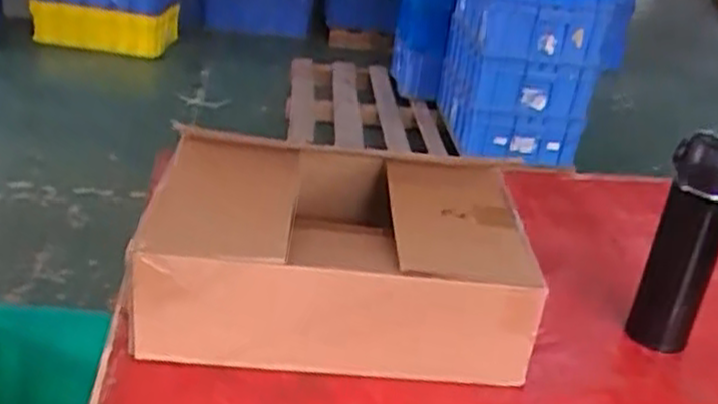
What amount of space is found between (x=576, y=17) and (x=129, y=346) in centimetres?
218.7

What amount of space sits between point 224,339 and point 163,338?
50 millimetres

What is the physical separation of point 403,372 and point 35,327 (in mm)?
660

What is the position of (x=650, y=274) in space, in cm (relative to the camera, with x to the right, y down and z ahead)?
(29.2, 7.2, 79.3)

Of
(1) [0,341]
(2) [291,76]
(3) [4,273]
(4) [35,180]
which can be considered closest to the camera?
(1) [0,341]

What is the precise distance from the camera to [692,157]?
0.719 meters

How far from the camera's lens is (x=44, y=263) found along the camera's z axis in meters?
2.008

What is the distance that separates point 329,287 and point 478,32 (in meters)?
2.038

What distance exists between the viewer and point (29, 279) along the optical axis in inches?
78.46

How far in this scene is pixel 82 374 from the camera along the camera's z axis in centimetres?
113.6

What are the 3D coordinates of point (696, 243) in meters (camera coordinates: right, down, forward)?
(0.321, 0.039, 0.751)

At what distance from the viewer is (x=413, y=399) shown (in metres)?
0.666

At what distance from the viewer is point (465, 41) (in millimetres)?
2664

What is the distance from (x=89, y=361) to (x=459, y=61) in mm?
1997

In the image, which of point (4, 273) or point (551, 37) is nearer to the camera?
point (4, 273)

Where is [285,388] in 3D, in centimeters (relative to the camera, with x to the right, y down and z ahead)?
(-6.1, 15.5, 66.3)

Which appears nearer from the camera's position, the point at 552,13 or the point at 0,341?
the point at 0,341

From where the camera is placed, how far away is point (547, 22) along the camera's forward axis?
8.141 ft

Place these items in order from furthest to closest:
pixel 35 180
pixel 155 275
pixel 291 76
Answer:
1. pixel 291 76
2. pixel 35 180
3. pixel 155 275

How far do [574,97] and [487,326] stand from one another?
2088mm

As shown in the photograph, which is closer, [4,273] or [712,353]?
[712,353]

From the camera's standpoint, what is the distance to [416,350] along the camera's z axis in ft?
2.240

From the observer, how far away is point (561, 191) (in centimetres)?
109.5
